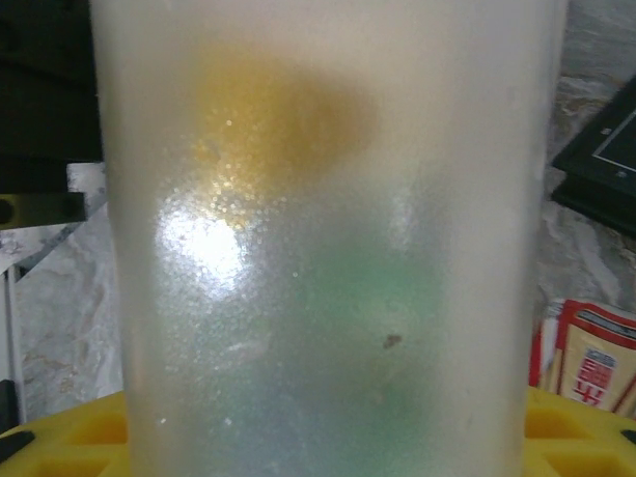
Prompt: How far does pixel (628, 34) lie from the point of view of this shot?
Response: The camera is 34.4 centimeters from pixel (628, 34).

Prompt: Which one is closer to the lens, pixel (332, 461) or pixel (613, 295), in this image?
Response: The nearer one is pixel (332, 461).

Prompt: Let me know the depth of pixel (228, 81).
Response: The depth is 4.9 centimeters.

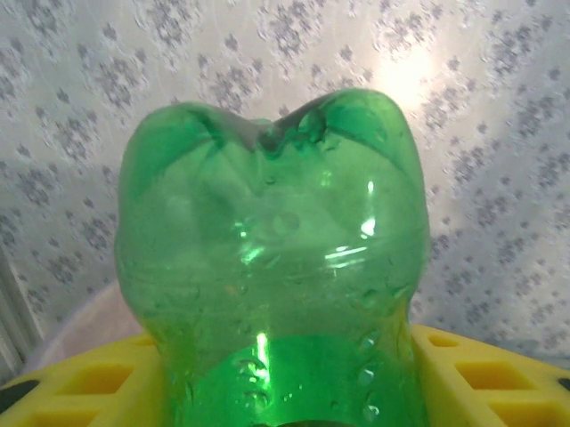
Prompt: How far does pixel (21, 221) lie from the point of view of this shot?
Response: The camera is 43.7 centimeters from pixel (21, 221).

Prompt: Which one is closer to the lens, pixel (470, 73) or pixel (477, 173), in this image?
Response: The nearer one is pixel (470, 73).

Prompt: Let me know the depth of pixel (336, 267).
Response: The depth is 6.9 centimeters.

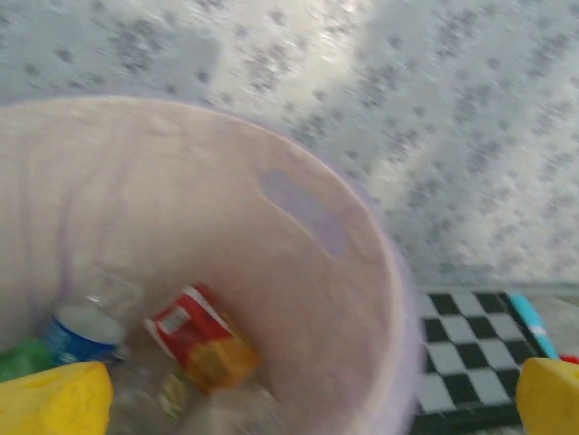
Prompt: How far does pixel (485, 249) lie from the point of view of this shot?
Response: The camera is 64.0 centimeters from pixel (485, 249).

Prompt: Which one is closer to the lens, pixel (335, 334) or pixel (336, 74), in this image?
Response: The nearer one is pixel (335, 334).

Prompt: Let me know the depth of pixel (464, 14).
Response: The depth is 38.8 centimeters.

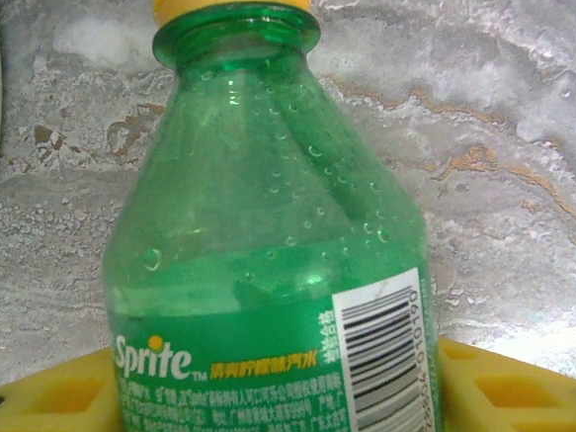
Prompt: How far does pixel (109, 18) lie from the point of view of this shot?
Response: The camera is 10.1 centimeters from pixel (109, 18).

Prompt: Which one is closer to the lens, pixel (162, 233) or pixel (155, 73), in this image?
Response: The nearer one is pixel (162, 233).

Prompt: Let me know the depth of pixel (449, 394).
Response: The depth is 7.1 centimeters.

